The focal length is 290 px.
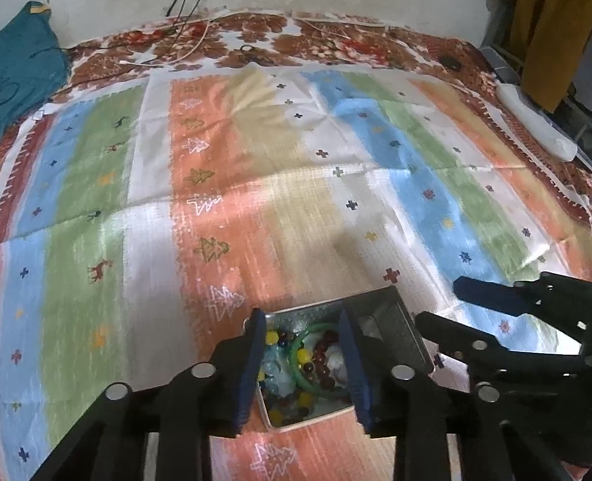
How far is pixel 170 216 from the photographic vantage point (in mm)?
332

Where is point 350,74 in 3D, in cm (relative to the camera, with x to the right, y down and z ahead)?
(14.1, -43.9, 67.4)

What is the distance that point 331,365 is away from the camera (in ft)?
0.863

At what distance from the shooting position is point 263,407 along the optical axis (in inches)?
7.02

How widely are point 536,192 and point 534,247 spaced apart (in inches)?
8.79

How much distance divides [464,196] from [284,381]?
1.373 feet

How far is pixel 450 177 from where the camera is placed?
1.533ft

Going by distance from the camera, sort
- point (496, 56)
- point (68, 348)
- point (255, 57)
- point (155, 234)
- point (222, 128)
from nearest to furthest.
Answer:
point (68, 348)
point (155, 234)
point (222, 128)
point (255, 57)
point (496, 56)

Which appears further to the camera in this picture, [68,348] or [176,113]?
[176,113]

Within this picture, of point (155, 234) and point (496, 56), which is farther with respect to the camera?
point (496, 56)

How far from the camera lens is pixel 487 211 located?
43.6 cm

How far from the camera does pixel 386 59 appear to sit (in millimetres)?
783

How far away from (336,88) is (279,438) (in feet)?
2.172

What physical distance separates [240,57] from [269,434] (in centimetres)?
80.2

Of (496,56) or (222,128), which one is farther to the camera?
(496,56)

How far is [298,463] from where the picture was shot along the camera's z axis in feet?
0.646

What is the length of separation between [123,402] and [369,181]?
1.318 ft

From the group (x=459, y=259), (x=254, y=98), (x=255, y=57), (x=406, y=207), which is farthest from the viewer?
(x=255, y=57)

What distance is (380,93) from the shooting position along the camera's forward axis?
632 mm

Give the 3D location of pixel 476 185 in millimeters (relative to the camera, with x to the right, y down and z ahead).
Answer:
(343, -106, 474)

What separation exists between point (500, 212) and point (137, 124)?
26.84 inches

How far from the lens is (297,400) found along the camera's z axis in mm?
232

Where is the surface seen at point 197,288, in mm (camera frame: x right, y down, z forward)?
(-103, 50, 290)
